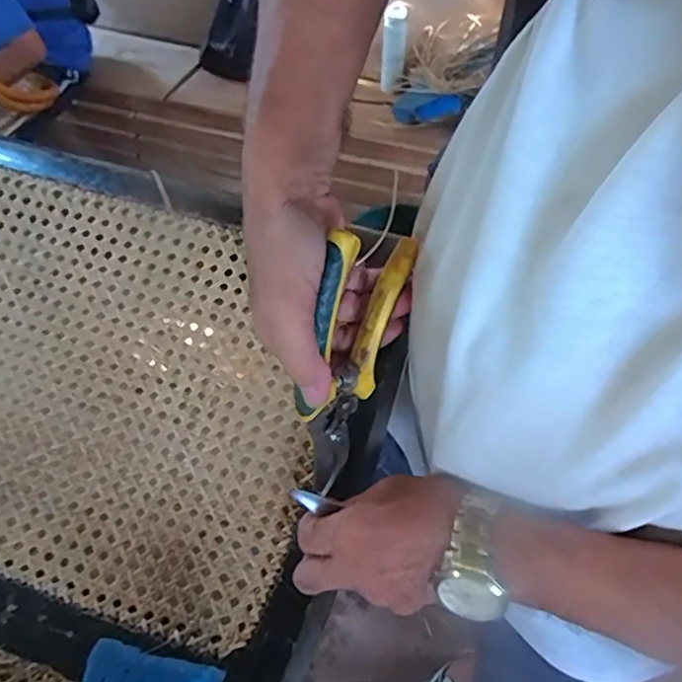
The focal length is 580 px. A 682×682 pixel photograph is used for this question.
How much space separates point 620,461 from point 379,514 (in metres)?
0.142

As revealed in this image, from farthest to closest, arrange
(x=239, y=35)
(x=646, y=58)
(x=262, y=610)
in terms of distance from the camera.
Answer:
(x=239, y=35), (x=262, y=610), (x=646, y=58)

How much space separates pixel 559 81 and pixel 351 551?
26.3 centimetres

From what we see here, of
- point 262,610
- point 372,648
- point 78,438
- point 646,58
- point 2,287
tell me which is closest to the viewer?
point 646,58

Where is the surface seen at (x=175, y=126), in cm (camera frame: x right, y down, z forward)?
(-50.4, -64.8, 190.3)

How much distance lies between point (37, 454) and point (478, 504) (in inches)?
13.18

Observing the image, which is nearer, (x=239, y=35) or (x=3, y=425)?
(x=3, y=425)

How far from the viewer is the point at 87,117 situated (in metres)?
1.841

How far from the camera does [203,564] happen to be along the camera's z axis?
1.364ft

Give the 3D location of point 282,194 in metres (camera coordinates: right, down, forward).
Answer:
(-0.030, -0.077, 0.323)

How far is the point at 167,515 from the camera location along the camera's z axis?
16.89 inches

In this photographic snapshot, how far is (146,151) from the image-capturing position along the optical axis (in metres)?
1.878

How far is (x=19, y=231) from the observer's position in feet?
1.661

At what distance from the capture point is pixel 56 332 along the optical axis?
1.571 ft

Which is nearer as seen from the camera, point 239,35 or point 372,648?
point 372,648

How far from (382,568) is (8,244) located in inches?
15.81

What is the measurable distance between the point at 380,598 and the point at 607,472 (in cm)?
16.2

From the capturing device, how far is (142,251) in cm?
48.5

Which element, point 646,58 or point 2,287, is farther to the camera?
point 2,287

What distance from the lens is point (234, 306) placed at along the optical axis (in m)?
0.463

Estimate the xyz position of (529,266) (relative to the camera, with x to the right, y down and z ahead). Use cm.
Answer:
(8.0, -3.0, 24.6)

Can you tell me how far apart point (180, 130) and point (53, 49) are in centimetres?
36.5

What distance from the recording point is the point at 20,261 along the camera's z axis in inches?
19.69
